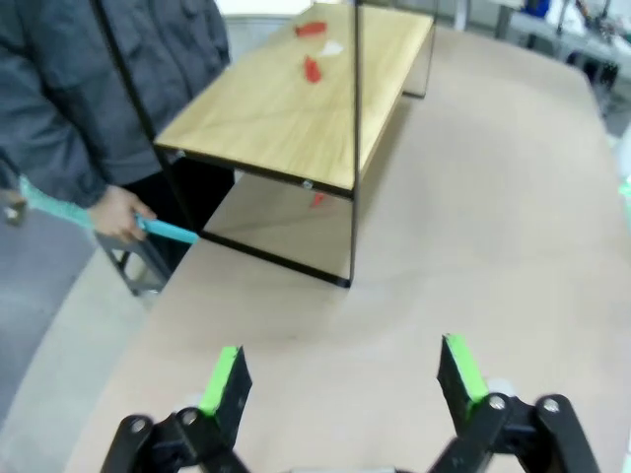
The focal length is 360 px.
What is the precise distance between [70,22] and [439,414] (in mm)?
648

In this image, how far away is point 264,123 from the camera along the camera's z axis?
31.1 centimetres

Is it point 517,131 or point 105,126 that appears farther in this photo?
point 517,131

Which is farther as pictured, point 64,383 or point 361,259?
point 64,383

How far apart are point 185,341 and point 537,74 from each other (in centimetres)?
86.4

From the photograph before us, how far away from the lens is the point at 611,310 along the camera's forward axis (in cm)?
34.8

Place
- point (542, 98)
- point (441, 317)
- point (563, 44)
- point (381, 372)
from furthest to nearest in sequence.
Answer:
1. point (563, 44)
2. point (542, 98)
3. point (441, 317)
4. point (381, 372)

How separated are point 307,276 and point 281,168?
16.2 centimetres

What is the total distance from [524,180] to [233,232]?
1.389 ft

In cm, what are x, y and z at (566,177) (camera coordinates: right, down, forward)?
(39.7, -10.3, 47.3)

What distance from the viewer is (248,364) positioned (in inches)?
13.80

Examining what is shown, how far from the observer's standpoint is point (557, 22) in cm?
136.1

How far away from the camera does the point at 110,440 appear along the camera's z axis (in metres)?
0.300

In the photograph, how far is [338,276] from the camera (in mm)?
398

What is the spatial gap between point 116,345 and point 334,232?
1.293 meters

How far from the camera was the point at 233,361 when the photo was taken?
12.4 centimetres

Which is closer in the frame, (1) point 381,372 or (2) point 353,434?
(2) point 353,434

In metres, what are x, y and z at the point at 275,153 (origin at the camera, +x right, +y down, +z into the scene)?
(-0.036, -0.073, 0.287)

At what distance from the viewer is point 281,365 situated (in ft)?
1.144

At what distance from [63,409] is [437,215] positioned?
1597mm

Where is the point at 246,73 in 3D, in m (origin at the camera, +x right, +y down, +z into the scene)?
(-0.081, -0.189, 0.365)

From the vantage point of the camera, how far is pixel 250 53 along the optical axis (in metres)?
0.393

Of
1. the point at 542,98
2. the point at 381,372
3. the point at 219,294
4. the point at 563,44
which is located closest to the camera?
the point at 381,372
